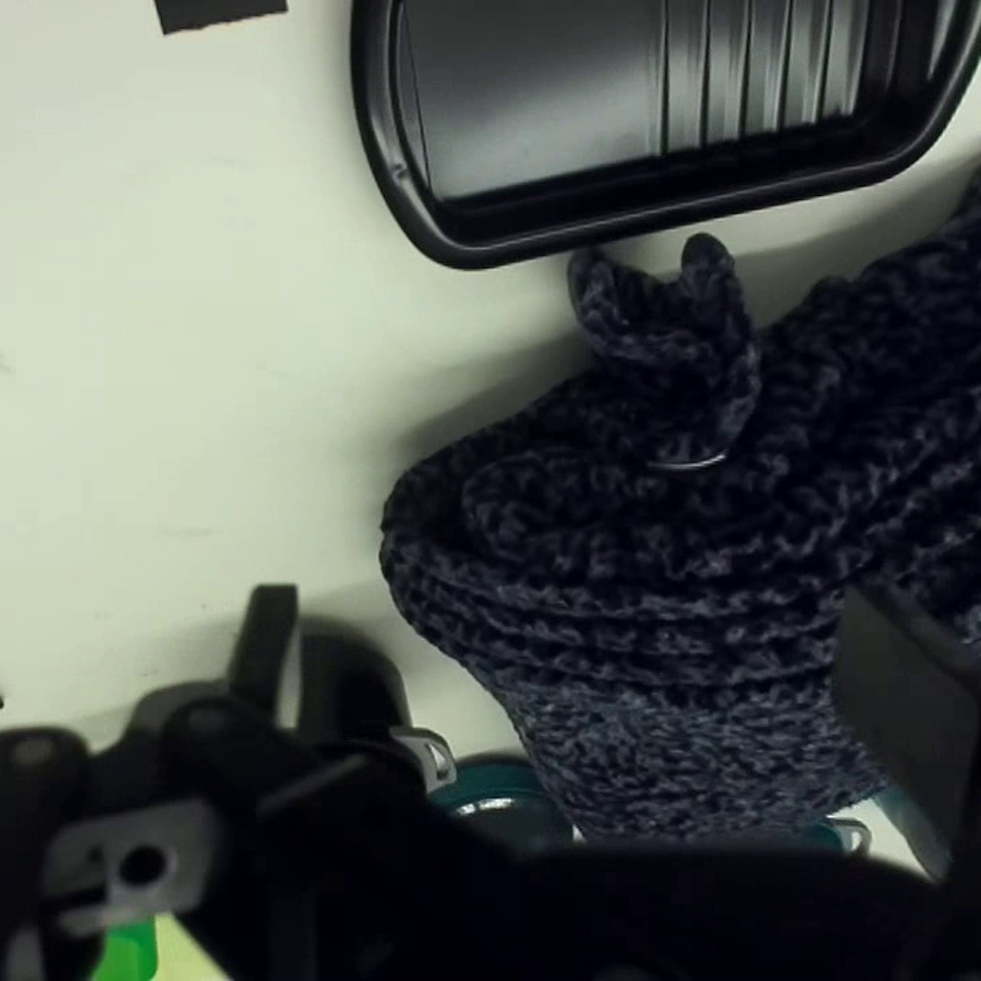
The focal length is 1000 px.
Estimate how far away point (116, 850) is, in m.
0.11
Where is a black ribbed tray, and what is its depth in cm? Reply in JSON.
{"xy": [555, 109], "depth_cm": 42.3}
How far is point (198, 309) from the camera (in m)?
0.46
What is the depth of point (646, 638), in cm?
41.8
